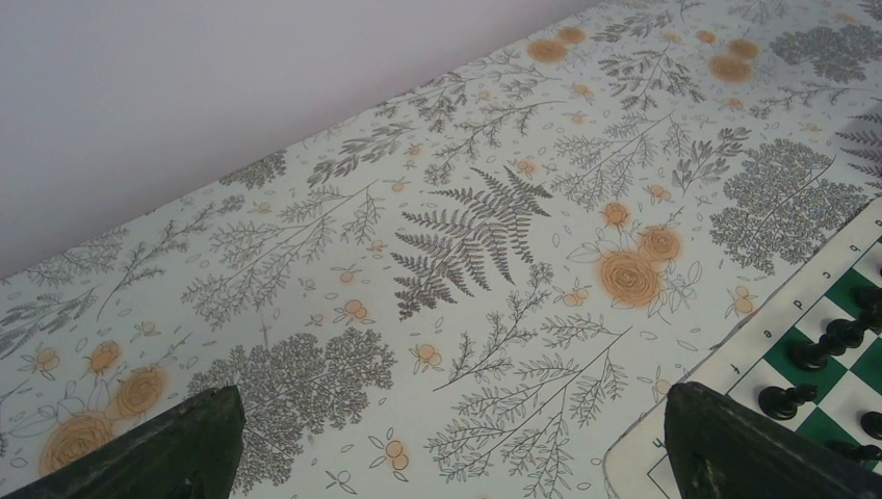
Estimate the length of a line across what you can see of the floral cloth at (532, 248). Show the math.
Actual span ≈ 56.0 cm
Endpoints: (68, 250), (817, 248)
Span in the image = √((817 - 68)² + (250 - 248)²) = 749 px
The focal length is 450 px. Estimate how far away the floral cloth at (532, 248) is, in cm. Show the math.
Depth = focal length × actual span / span in the image = 450 × 56.0 / 749 = 33.6 cm
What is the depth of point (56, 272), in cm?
32.5
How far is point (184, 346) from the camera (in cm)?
29.4
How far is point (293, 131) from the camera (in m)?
0.40
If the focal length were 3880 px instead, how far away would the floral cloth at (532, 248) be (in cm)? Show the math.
Depth = focal length × actual span / span in the image = 3880 × 56.0 / 749 = 290.1 cm
